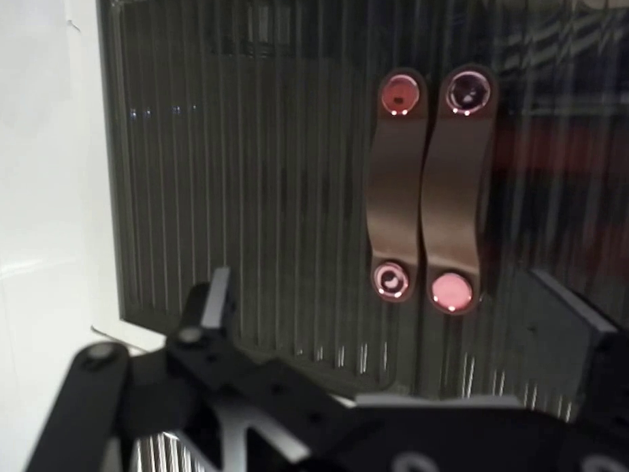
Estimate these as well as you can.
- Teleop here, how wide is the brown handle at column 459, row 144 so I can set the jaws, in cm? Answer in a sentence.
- Side to side, the width of the brown handle at column 459, row 144 is about 2.1 cm.
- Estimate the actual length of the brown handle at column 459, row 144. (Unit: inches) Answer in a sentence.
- Based on the photo, the length of the brown handle at column 459, row 144 is estimated at 3.8 in.
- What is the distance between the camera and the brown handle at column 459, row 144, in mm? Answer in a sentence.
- The range from the camera to the brown handle at column 459, row 144 is 183 mm.
